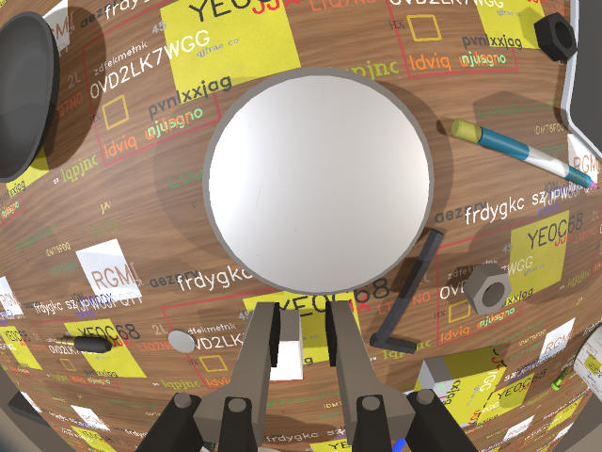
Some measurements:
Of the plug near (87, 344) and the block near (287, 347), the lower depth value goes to the block.
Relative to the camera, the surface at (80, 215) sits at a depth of 0.13 m.
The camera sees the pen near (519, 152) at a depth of 0.11 m.
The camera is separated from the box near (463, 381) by 0.14 m.
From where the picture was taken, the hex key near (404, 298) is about 0.14 m away.
